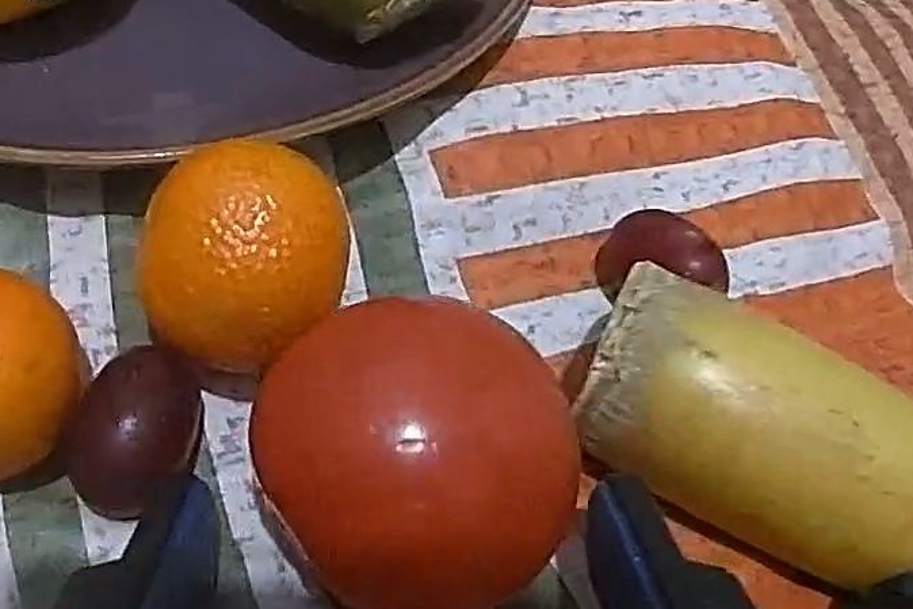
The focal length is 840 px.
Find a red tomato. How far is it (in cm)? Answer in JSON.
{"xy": [415, 448], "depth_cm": 9.2}
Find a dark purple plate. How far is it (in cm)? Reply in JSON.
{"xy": [182, 50], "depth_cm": 16.6}
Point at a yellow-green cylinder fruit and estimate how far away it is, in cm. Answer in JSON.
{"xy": [745, 423], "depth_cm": 11.5}
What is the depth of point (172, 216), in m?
0.12
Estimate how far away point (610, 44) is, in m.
0.19
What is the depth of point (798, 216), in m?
0.18
